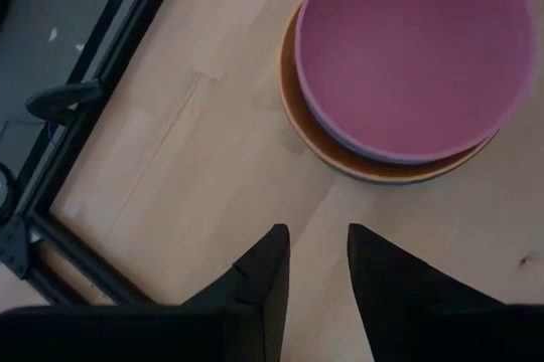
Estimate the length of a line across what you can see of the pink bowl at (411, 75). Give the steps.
True size ≈ 13.4 cm
Opposite edges: (299, 81), (528, 81)
Size in the image = 528 - 299 = 229 px
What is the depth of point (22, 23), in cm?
148.4
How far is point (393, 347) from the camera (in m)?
0.073
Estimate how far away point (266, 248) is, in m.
0.085
